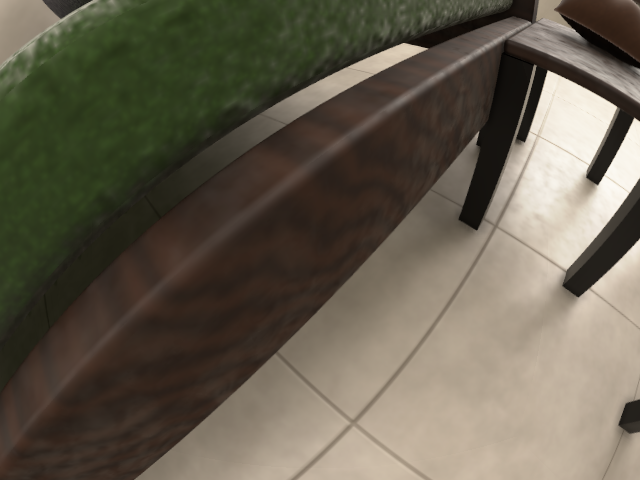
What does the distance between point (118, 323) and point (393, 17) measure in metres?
0.34

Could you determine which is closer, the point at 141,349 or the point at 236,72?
the point at 141,349

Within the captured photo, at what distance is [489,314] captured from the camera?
555 mm

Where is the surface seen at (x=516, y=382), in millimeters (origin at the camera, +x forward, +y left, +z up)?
(456, -407, -295)

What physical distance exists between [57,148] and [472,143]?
1.08 metres

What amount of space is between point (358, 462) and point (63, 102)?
619 millimetres

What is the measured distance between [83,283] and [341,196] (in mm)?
1019

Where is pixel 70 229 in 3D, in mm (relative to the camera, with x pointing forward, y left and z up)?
(128, 148, 6)

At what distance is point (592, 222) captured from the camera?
0.63 m

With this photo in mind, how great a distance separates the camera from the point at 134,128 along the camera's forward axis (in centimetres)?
13.1

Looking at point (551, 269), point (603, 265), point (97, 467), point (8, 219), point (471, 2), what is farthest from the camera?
point (551, 269)

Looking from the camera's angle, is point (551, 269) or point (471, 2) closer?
point (471, 2)

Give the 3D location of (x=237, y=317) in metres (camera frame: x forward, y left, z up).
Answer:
(0.196, 0.059, -0.055)

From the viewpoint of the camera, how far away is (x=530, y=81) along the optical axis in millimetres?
355

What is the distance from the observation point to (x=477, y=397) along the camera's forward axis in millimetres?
459

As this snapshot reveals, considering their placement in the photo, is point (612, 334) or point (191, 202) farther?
point (612, 334)

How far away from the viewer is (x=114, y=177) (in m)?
0.14

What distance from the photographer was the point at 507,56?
0.35 meters

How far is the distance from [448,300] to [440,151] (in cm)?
38.0

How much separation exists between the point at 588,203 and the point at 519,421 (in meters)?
0.75

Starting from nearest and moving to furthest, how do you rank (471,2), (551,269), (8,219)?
(8,219) < (471,2) < (551,269)

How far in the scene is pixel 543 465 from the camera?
33.3cm

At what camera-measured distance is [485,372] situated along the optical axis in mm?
485
